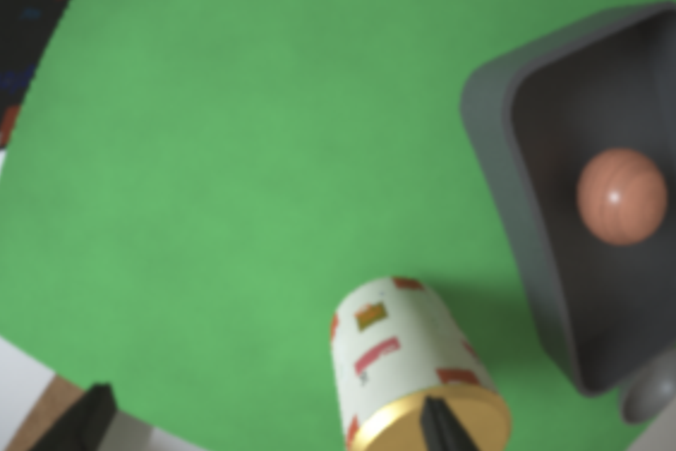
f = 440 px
Along the gripper's forward direction, how far do the fingertips have left to the ball?
a: 11.0 cm
b: 16.1 cm
c: 23.6 cm
d: 34.5 cm
-> a
How far to the left or right of where the gripper is pointing is the ball?
a: left: 17.5 cm
b: right: 17.5 cm
-> b
What's the approach distance from the fingertips to the can?
a: 2.9 cm
b: 6.0 cm
c: 2.0 cm
d: 4.2 cm
-> b
Does the TCP fall short of the bin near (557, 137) after 6.8 cm along its heading?
a: No
b: Yes
-> b
If the end effector travels 30 cm straight along where it's pointed, does it stop short of the bowl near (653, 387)?
a: Yes
b: No
-> b
